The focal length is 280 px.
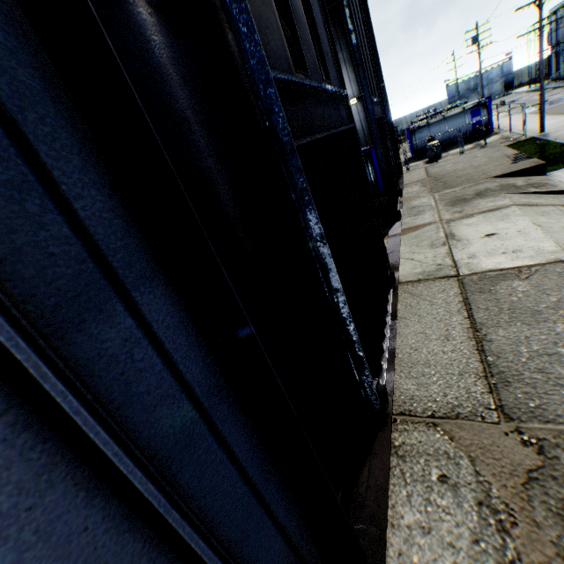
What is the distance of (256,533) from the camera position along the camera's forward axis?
1979mm

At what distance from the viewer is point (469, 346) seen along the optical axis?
209 inches

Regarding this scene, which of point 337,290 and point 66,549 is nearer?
point 66,549

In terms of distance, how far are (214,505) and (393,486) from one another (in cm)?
314

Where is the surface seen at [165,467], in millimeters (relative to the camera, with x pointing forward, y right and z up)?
(1465, -607, -964)

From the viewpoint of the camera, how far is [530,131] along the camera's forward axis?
20.8 metres

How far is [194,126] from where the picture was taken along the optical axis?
2809 mm

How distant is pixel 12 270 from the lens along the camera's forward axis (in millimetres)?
1061

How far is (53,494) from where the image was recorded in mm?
1061

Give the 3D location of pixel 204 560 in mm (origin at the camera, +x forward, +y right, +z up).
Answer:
(1577, -436, -1560)

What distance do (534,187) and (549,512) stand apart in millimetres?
12612

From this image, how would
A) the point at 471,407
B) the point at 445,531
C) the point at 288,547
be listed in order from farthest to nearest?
the point at 471,407 > the point at 445,531 > the point at 288,547

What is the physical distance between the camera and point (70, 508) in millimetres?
1100

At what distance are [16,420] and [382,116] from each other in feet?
58.5

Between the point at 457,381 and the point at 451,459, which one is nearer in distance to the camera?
the point at 451,459

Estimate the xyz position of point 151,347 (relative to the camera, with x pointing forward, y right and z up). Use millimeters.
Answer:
(1502, -697, -350)

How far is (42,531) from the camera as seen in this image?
3.34 feet

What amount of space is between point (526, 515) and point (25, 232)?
4.99 meters

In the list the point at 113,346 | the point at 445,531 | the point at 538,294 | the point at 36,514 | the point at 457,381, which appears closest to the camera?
the point at 36,514

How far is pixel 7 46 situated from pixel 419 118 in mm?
46047

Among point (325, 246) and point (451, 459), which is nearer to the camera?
point (325, 246)

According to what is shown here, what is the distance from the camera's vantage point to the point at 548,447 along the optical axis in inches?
139

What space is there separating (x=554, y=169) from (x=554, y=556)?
16.1 m
